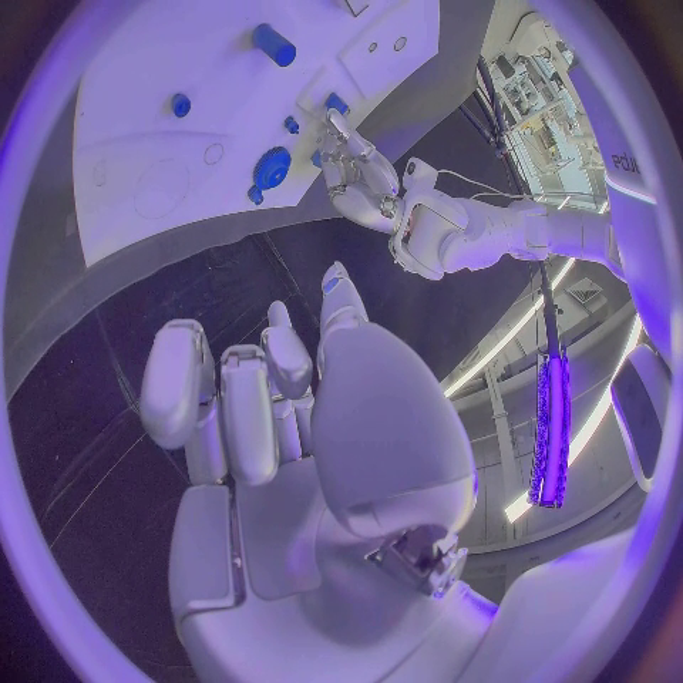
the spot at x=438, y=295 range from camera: 103 cm
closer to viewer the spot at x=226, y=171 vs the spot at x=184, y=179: the spot at x=184, y=179
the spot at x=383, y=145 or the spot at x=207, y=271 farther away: the spot at x=207, y=271
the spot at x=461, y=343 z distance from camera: 111 cm
